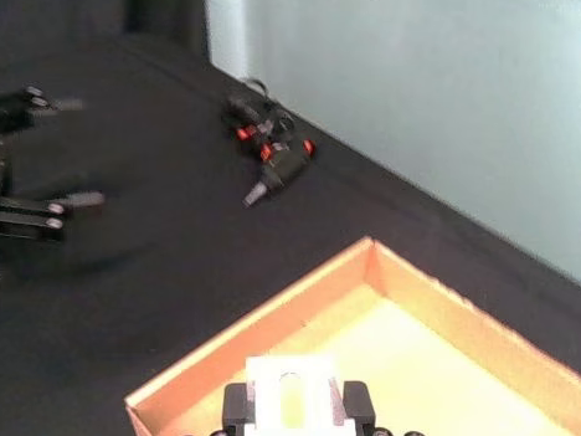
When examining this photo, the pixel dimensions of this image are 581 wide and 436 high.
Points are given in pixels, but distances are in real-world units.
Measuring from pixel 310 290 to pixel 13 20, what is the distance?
25.50 inches

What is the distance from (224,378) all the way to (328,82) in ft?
2.36

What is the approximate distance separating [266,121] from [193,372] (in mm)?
286

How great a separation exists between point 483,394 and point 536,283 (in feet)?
0.41

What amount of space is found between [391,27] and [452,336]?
0.57 m

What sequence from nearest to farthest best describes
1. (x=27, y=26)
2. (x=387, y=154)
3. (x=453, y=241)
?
(x=453, y=241) → (x=27, y=26) → (x=387, y=154)

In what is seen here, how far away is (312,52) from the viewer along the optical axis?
3.022ft

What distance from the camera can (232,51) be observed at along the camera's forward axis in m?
1.07

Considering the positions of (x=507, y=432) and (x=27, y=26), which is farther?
(x=27, y=26)

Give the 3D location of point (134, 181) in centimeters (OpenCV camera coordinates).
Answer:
(-14.8, -3.4, 45.6)

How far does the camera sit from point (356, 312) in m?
0.36

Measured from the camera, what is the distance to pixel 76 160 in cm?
47.4

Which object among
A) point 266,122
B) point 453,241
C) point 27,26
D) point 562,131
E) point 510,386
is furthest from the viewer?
point 27,26

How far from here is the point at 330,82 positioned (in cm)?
91.2

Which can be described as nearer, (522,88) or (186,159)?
(186,159)

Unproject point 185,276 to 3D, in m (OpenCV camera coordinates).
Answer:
(-0.081, 0.045, 0.371)

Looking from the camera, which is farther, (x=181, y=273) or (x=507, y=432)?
(x=181, y=273)

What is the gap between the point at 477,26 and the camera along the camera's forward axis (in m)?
0.67

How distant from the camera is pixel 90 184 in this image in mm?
448

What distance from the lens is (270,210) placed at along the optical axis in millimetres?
441

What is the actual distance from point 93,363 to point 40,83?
1.419 ft

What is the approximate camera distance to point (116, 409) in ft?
0.93

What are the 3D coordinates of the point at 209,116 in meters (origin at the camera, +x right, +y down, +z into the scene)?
(-0.094, -0.117, 0.562)
